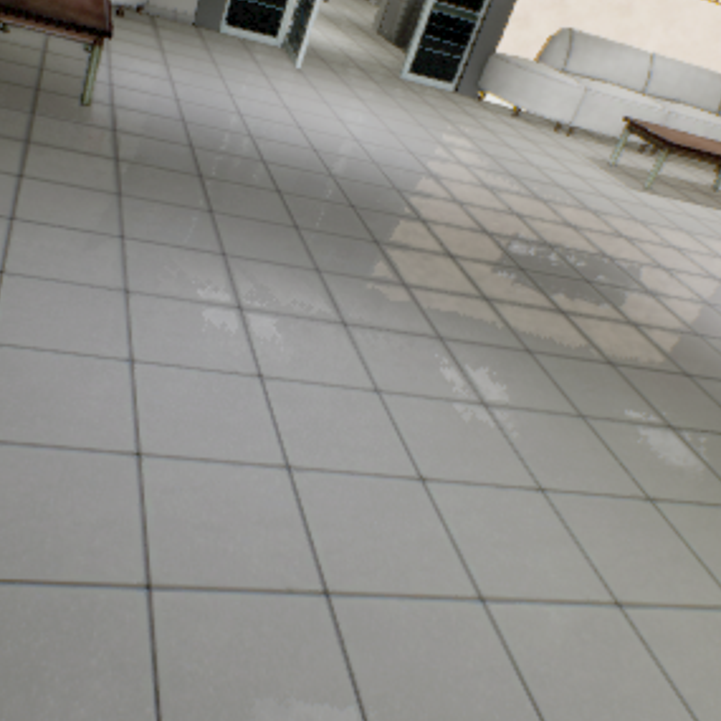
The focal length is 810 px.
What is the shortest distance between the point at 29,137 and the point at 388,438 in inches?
109

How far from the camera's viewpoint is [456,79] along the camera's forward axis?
379 inches

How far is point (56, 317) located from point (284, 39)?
7.32m

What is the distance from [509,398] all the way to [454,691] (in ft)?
5.33

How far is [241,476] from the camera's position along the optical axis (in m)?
2.63

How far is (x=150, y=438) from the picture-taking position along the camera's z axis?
8.60 ft

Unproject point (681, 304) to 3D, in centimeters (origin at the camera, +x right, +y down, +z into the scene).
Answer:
(208, -41, 556)

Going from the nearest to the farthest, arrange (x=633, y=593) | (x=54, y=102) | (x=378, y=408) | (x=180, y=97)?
1. (x=633, y=593)
2. (x=378, y=408)
3. (x=54, y=102)
4. (x=180, y=97)

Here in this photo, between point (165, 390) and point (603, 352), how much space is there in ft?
8.29

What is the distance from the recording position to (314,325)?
143 inches

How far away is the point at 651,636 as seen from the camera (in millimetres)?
2731

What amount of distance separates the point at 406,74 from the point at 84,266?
275 inches

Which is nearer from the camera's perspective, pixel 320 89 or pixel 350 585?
pixel 350 585

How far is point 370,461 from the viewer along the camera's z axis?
2.94m

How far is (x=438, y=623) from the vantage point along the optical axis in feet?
8.01

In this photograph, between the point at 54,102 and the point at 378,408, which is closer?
the point at 378,408

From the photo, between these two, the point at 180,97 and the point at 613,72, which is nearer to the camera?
the point at 180,97

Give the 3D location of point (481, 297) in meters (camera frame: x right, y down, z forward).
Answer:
(0.64, -0.38, 4.53)

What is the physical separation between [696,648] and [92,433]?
1.98m

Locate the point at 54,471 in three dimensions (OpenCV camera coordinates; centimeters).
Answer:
(-90, 31, 235)

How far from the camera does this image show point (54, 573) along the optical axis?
208cm

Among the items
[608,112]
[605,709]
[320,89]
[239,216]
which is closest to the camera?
[605,709]

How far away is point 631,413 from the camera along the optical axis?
396 cm
